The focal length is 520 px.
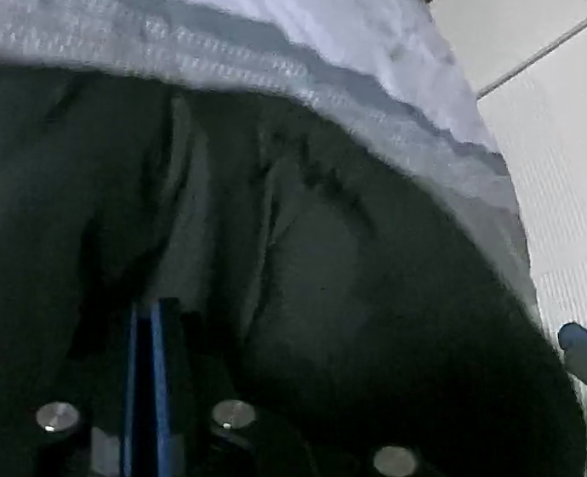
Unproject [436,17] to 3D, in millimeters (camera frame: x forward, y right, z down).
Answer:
(1651, 531, -724)

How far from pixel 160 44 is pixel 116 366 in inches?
12.35

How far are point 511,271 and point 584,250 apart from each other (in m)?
0.74

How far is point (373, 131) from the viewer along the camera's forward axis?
0.52m

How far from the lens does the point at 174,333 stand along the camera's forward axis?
0.322 feet

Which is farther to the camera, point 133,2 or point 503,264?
point 503,264

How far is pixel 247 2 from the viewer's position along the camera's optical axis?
450 millimetres

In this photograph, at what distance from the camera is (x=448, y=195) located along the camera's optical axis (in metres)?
0.60

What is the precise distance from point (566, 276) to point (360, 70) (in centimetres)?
104.8

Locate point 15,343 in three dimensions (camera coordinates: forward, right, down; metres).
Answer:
(0.103, -0.060, 0.025)

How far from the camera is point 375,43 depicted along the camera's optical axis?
0.62 metres

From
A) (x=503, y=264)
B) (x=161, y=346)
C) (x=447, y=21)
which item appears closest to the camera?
(x=161, y=346)

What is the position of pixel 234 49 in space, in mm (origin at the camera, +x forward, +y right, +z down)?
(407, -44, -153)

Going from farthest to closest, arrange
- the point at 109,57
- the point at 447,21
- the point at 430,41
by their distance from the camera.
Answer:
the point at 447,21 → the point at 430,41 → the point at 109,57

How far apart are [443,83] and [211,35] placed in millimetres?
499

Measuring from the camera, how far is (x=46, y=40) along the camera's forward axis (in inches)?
10.82

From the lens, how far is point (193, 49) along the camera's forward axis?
1.223 ft

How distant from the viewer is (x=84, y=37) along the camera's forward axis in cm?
29.8

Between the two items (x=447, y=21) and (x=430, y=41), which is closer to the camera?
(x=430, y=41)

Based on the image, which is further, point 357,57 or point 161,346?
point 357,57

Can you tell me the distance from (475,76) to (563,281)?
676 mm

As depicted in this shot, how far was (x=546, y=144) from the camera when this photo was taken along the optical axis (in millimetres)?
1368

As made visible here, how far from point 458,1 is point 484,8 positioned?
110 millimetres
